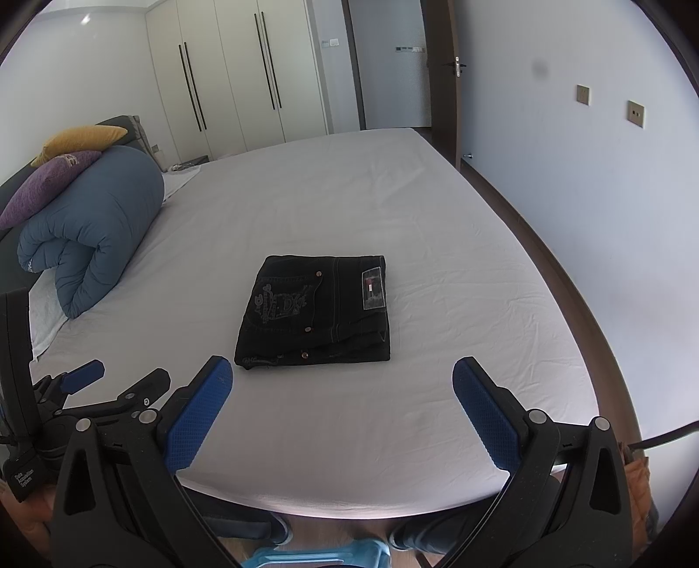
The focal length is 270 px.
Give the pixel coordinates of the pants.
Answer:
(316, 312)

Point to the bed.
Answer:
[458, 226]

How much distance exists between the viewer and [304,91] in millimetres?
2069

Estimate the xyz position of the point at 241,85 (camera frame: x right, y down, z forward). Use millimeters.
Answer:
(-1066, -2039, 1923)

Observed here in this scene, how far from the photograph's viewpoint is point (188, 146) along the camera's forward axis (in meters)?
2.294

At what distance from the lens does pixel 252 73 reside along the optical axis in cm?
184.7

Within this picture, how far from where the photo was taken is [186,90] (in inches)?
72.05

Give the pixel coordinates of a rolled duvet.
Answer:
(92, 236)

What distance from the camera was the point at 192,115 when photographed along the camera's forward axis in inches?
80.97

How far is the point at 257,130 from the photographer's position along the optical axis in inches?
91.00

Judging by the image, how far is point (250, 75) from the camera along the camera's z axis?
6.096 feet

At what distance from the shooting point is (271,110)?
2180 mm
